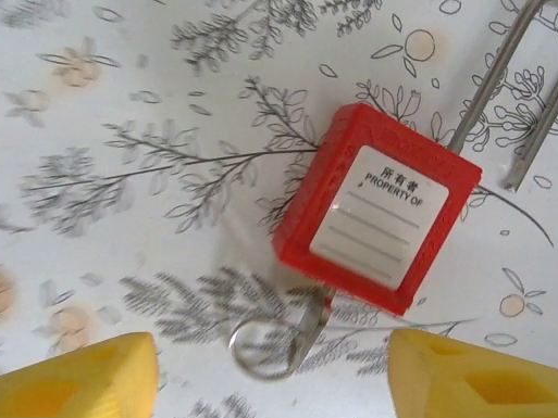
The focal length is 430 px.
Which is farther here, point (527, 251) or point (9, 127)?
point (527, 251)

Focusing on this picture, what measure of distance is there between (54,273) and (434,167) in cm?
10.9

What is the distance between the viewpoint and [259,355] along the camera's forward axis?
0.135m

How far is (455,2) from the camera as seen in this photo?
0.391ft

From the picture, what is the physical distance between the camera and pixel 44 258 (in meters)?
0.120

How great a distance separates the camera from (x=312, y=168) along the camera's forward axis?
118 millimetres

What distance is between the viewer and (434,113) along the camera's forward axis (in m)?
0.125

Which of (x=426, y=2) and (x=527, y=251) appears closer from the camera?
(x=426, y=2)

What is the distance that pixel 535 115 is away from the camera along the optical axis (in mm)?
129

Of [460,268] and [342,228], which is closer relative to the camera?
[342,228]

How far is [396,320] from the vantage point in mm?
138

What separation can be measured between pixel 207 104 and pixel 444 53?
70 millimetres

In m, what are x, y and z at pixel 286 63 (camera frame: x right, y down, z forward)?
(0.002, -0.041, 0.117)

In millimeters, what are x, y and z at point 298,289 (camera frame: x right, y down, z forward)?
(6, 25, 132)

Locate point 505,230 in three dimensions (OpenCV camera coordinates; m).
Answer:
(0.072, 0.007, 0.136)

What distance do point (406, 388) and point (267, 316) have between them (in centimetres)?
5.4

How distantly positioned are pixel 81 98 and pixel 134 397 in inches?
3.05

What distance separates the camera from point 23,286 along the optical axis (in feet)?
0.397

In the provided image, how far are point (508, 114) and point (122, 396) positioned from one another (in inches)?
4.99

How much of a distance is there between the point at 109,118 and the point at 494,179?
0.380 feet

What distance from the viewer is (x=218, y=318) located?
5.14 inches
